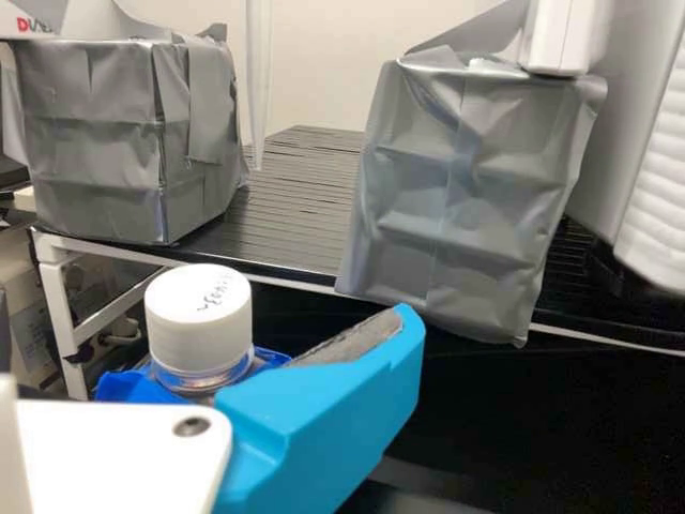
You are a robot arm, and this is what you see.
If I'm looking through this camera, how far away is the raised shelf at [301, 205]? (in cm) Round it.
That's 38 centimetres.
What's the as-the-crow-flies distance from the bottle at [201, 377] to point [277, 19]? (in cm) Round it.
They're about 67 centimetres apart.
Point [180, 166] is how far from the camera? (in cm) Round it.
It's 27 centimetres away.
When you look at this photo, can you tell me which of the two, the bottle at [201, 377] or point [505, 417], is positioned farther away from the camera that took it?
I'd go with point [505, 417].
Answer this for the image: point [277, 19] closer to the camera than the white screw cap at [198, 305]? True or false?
false
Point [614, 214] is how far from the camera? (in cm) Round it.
Close to 21 centimetres.
